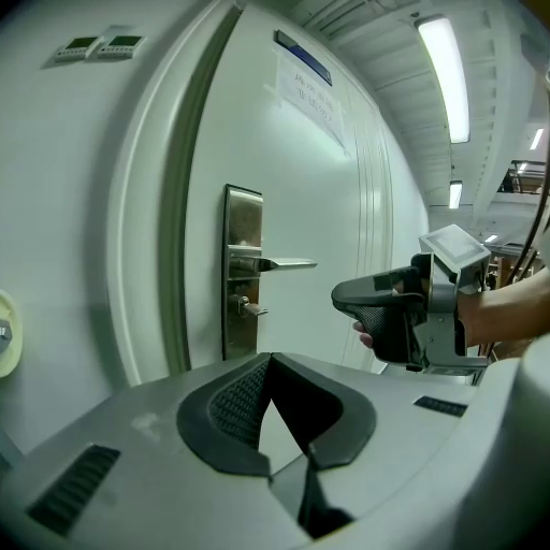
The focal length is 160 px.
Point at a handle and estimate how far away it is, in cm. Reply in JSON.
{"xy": [252, 264], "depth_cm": 22.8}
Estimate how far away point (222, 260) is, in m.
0.248
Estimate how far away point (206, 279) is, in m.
0.240
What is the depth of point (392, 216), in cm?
71.5
